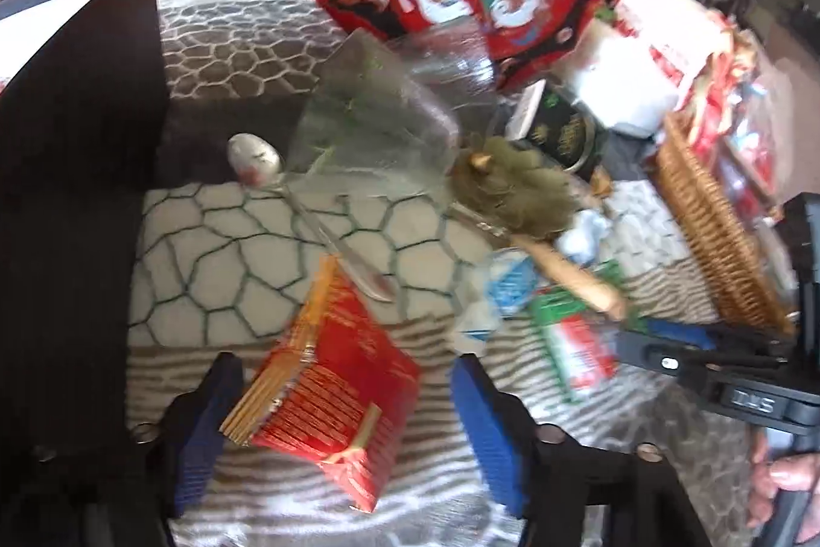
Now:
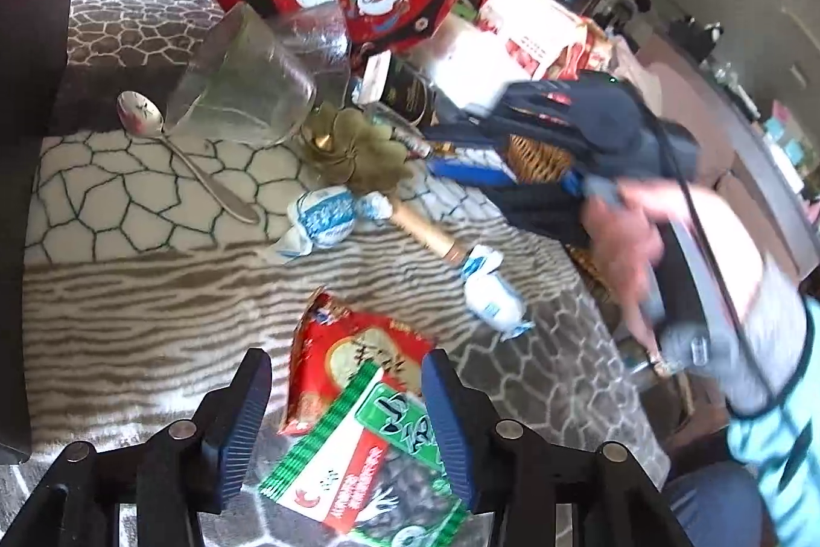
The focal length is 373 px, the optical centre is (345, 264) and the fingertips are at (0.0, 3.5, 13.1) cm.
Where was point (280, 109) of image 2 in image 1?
[421, 159]
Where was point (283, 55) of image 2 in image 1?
[415, 91]
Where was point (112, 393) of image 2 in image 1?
[220, 493]
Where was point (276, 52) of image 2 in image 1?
[406, 89]
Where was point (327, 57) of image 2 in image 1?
[469, 88]
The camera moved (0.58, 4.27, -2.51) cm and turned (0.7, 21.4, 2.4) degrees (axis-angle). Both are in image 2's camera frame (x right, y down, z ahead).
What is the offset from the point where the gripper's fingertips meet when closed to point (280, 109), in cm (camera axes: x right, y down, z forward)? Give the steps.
In image 1: (421, 159)
Lens distortion: too large to triangulate
Depth ≈ 20.6 cm
Right of the camera ≈ -3.9 cm
Down from the camera ≈ -9.2 cm
Offset = (right, down, depth) - fingertips = (-3.9, -9.2, 20.6) - (0.0, 3.5, 13.1) = (-3.9, -12.7, 7.5) cm
Between the fingers? no
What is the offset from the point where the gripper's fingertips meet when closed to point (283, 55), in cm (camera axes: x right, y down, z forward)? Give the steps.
In image 1: (415, 91)
Lens distortion: too large to triangulate
Depth ≈ 19.5 cm
Right of the camera ≈ -3.7 cm
Down from the camera ≈ -12.4 cm
Offset = (right, down, depth) - fingertips = (-3.7, -12.4, 19.5) - (0.0, 3.5, 13.1) = (-3.7, -15.9, 6.4) cm
Between the fingers? no
